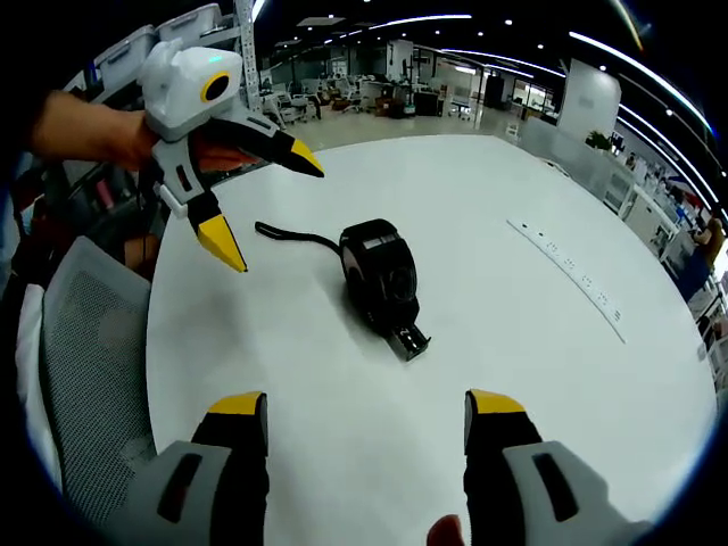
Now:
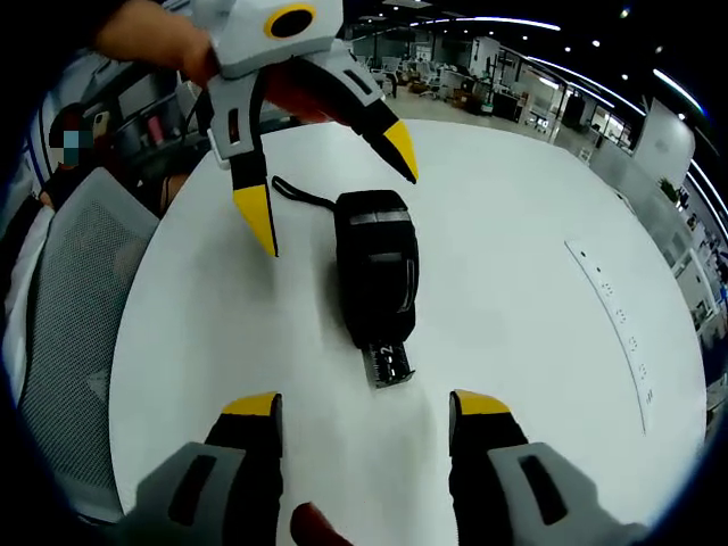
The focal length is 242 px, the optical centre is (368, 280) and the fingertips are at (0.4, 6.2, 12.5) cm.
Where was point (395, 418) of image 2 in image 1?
[426, 378]
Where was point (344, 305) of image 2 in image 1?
[362, 310]
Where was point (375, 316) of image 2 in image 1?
[389, 310]
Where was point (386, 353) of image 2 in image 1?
[404, 334]
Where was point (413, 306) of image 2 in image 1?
[415, 297]
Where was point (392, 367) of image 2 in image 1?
[413, 342]
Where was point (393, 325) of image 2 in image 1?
[403, 313]
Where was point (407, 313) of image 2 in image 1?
[413, 301]
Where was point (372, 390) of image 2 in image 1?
[403, 364]
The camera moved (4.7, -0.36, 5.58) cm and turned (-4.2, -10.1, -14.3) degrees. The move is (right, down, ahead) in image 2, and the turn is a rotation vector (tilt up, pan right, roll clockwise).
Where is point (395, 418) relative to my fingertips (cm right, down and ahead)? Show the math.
Same point in image 1: (426, 378)
Lens distortion: large, but it has little effect on this depth
With the camera's turn undone = (426, 378) rotated by (4.2, 10.1, 14.3) degrees = (446, 379)
Shift in x = 446 − 395 = 51 px
Pixels from centre = 446 − 368 = 78 px
Depth = (focal length × move right − pixels from centre × move ahead) ÷ shift = (242 × 4.7 − 78 × 5.58) ÷ 51 = (1137.4 − 435.24) ÷ 51 = 702.16 ÷ 51 = 13.8 cm
Right of the camera ≈ 1.7 cm
Down from the camera ≈ 8.9 cm
From the fingertips = (right, down, depth) − fingertips = (1.7, 8.9, 13.8) − (0.4, 6.2, 12.5) = (1.3, 2.7, 1.3) cm
Between the fingers? no
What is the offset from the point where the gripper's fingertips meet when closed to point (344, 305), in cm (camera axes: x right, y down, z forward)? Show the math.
Same point in image 1: (362, 310)
Lens distortion: small
With the camera's turn undone = (362, 310) rotated by (4.2, 10.1, 14.3) degrees = (399, 295)
Shift in x = 399 − 344 = 55 px
Pixels from centre = 399 − 368 = 31 px
Depth = (focal length × move right − pixels from centre × move ahead) ÷ shift = (242 × 4.7 − 31 × 5.58) ÷ 55 = (1137.4 − 172.98) ÷ 55 = 964.42 ÷ 55 = 17.5 cm
Right of the camera = (x − centre x) × depth ÷ focal length = (344 − 368) × 17.5 ÷ 242 = -1.7 cm
Down from the camera = (y − centre y) × depth ÷ focal length = (305 − 280) × 17.5 ÷ 242 = 1.8 cm
From the fingertips = (right, down, depth) − fingertips = (-1.7, 1.8, 17.5) − (0.4, 6.2, 12.5) = (-2.1, -4.4, 5.0) cm
Between the fingers? no
